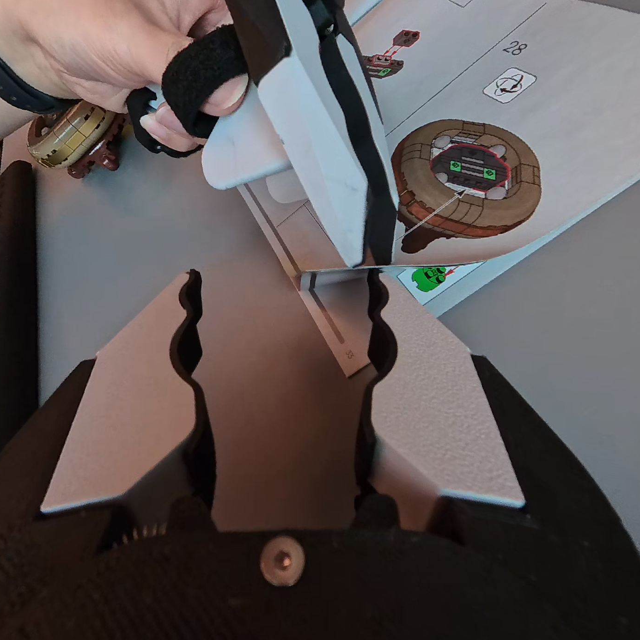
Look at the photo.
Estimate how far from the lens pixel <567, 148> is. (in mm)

I'd say 148 mm.

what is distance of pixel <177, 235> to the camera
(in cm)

The depth is 24.4 cm.

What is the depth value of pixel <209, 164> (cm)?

Around 14.3 cm.

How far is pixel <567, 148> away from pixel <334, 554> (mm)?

Somewhere around 165 mm.

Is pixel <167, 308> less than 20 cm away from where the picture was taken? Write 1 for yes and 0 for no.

1

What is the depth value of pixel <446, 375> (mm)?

Roughly 89 mm.

